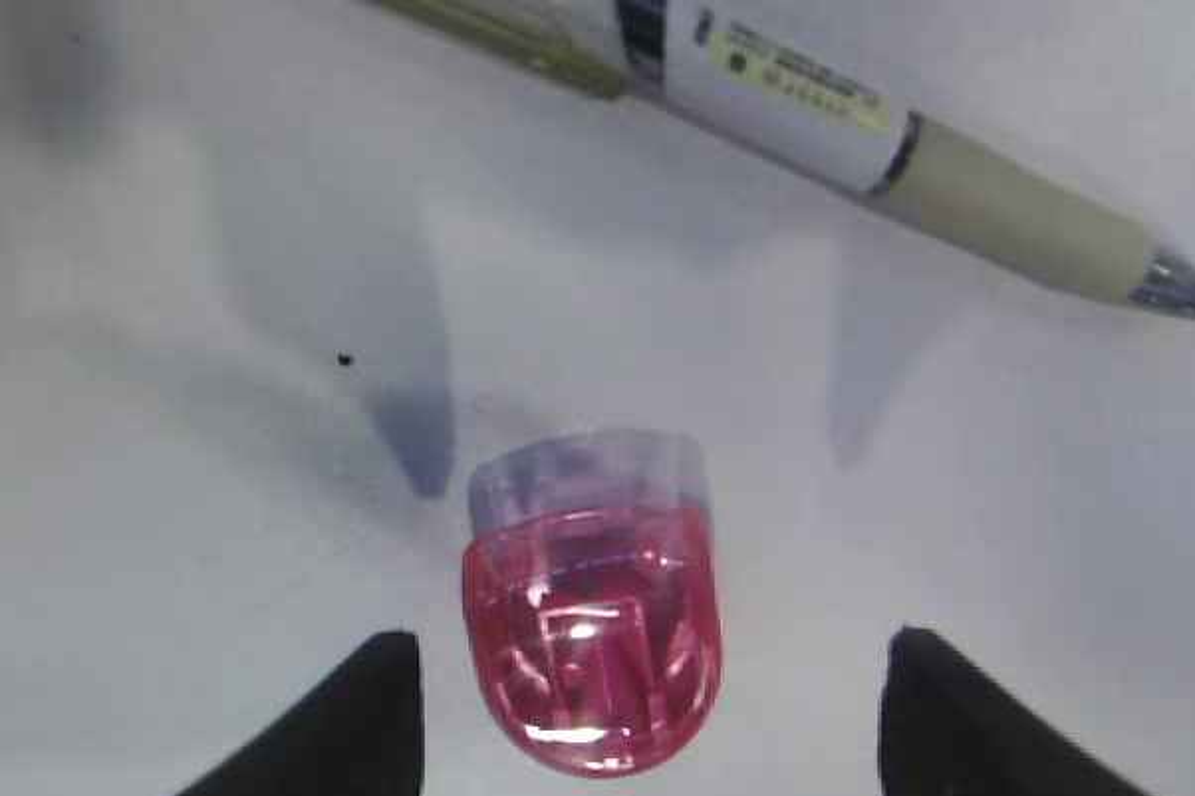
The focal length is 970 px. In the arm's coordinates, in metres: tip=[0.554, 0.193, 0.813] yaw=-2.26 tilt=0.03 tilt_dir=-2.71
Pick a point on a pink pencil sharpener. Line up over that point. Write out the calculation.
Pink pencil sharpener: at (588, 576)
Spot straight below the gripper: (650, 610)
Offset right in the picture ≈ -0.009 m
Offset up in the picture ≈ 0.005 m
Picture right, in the arm's axes = (cos(yaw), sin(yaw)) = (cos(-2.26), sin(-2.26)) = (-0.636, -0.772)
Picture up, in the arm's axes = (-sin(yaw), cos(yaw)) = (0.772, -0.636)
Move = offset right × picture right + offset up × picture up = -0.009 × (-0.636, -0.772) + 0.005 × (0.772, -0.636) = (0.010, 0.004) m
Goal = tip + move = (0.554, 0.193) + (0.010, 0.004) = (0.564, 0.197) m
Distance to move = √(0.010² + 0.004²) = 0.011 m
Already lined up (within 0.02 m)? 0.011 < 0.02, so yes
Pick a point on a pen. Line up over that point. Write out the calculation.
Pen: at (699, 60)
Spot straight below the gripper: (650, 610)
Offset right in the picture ≈ 0.004 m
Offset up in the picture ≈ 0.073 m
Picture right, in the arm's axes = (cos(yaw), sin(yaw)) = (cos(-2.26), sin(-2.26)) = (-0.636, -0.772)
Picture up, in the arm's axes = (-sin(yaw), cos(yaw)) = (0.772, -0.636)
Move = offset right × picture right + offset up × picture up = 0.004 × (-0.636, -0.772) + 0.073 × (0.772, -0.636) = (0.054, -0.050) m
Goal = tip + move = (0.554, 0.193) + (0.054, -0.050) = (0.608, 0.143) m
Distance to move = √(0.054² + (-0.050)²) = 0.074 m
Already lined up (within 0.02 m)? 0.074 ≥ 0.02, so no
